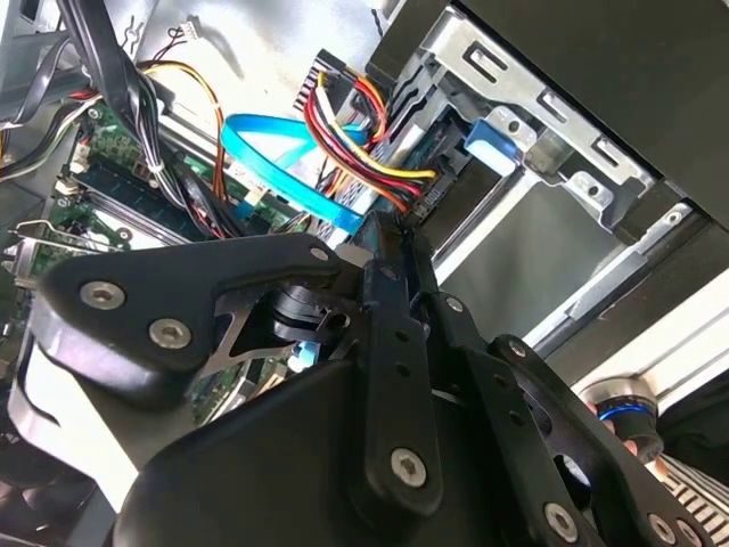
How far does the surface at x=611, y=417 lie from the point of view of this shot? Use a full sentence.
The camera sees the surface at x=611, y=417 at a depth of 0.387 m.

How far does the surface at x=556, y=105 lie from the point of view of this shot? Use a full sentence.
The camera sees the surface at x=556, y=105 at a depth of 0.123 m.

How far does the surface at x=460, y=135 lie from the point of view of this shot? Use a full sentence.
The camera sees the surface at x=460, y=135 at a depth of 0.145 m.

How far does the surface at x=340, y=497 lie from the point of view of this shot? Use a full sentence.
The camera sees the surface at x=340, y=497 at a depth of 0.062 m.

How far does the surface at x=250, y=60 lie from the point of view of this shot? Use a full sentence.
The camera sees the surface at x=250, y=60 at a depth of 0.274 m.

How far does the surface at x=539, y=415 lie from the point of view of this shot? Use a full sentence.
The camera sees the surface at x=539, y=415 at a depth of 0.106 m.

